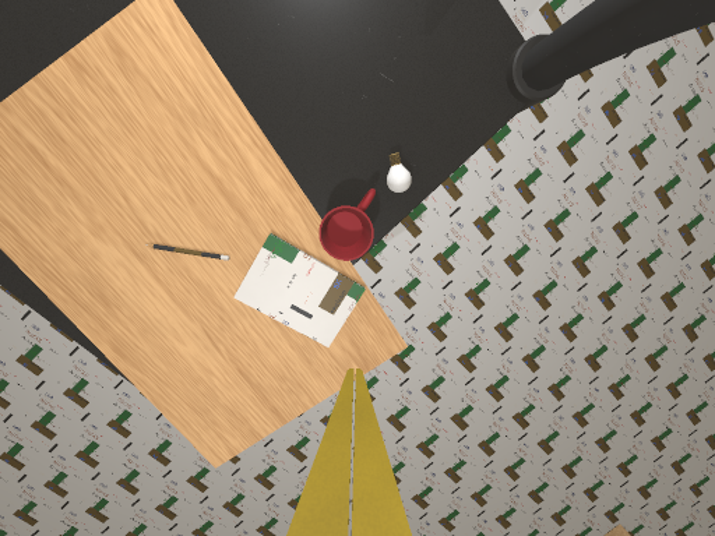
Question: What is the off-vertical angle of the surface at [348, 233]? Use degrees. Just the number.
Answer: 90

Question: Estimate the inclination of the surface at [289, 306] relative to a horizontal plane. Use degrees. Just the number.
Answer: 0

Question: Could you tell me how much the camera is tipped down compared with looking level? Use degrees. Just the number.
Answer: 77

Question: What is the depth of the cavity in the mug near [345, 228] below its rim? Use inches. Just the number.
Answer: 2.8

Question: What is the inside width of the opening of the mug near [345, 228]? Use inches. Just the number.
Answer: 2.8

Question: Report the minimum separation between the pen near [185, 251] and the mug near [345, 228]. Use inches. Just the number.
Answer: 6.3

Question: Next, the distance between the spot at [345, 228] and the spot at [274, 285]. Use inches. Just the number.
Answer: 6.0

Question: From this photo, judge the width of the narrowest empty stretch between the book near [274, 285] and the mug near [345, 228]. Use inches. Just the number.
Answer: 1.3

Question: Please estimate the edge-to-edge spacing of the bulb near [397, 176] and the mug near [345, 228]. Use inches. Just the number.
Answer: 1.1

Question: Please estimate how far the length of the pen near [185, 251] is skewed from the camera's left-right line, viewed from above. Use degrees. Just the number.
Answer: 10

